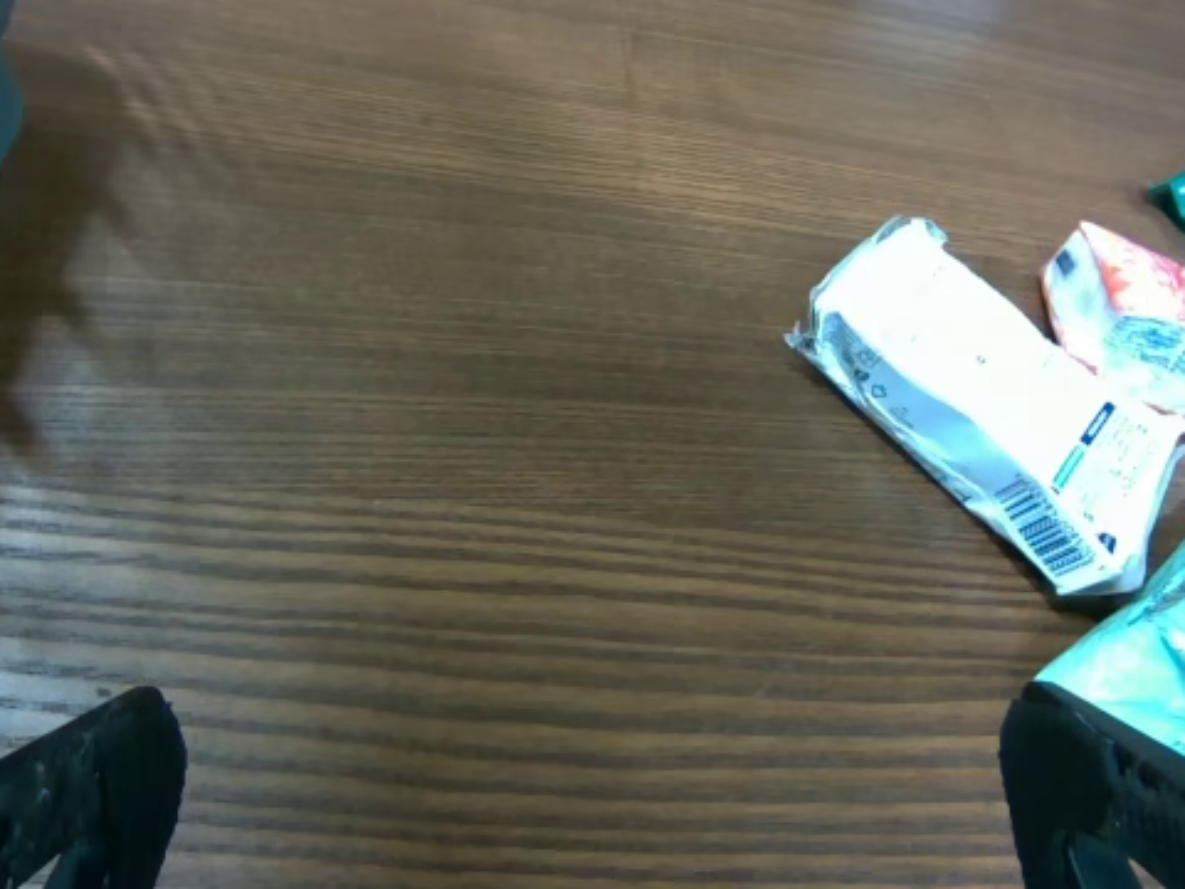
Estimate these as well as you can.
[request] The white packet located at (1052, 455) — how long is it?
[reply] 0.12 m
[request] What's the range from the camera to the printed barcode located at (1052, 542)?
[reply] 0.23 m
